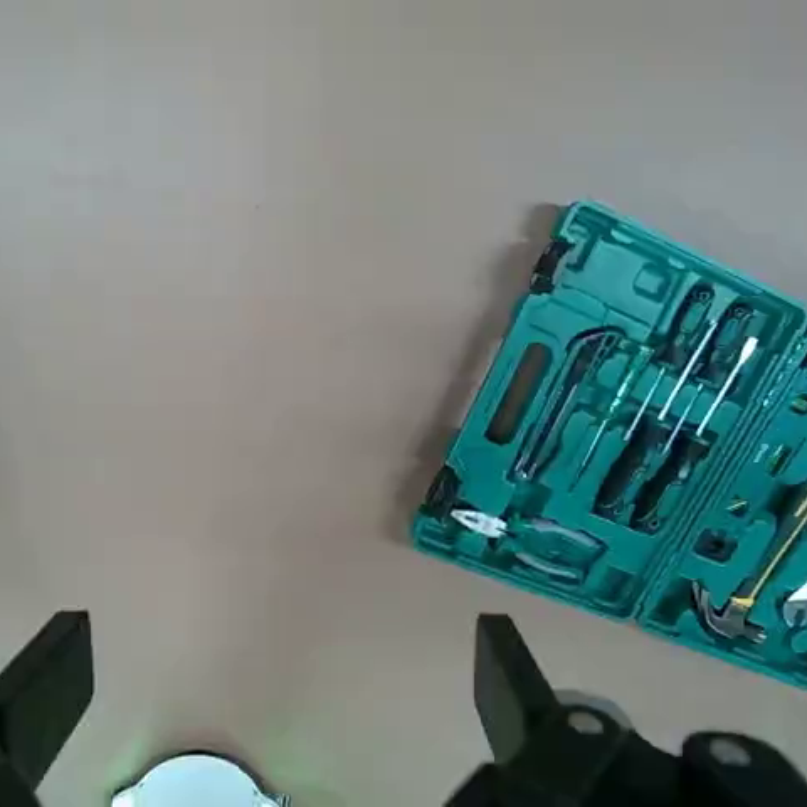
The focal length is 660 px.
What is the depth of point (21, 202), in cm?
56.6
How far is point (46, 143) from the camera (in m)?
0.554
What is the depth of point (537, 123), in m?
0.571
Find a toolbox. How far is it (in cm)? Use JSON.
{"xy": [649, 471], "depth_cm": 63.3}
